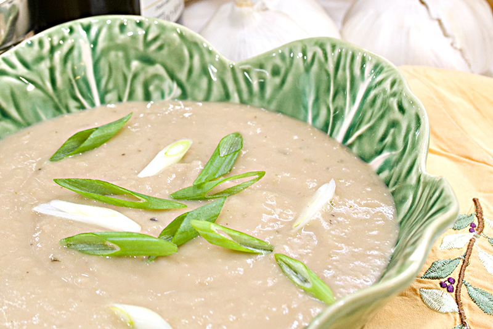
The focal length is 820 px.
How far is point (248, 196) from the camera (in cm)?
25.5
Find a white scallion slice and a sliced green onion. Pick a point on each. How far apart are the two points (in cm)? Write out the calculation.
White scallion slice: at (88, 215), depth: about 24.7 cm
Sliced green onion: at (113, 189), depth: about 25.4 cm
Gap across the image: about 1.0 cm
Depth gap = 25.4 - 24.7 = 0.7 cm
Total distance = sqrt(gap across the image^2 + depth gap^2) = sqrt(1.0^2 + 0.7^2) = 1.2 cm
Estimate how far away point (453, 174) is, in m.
0.298
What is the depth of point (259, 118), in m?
0.303
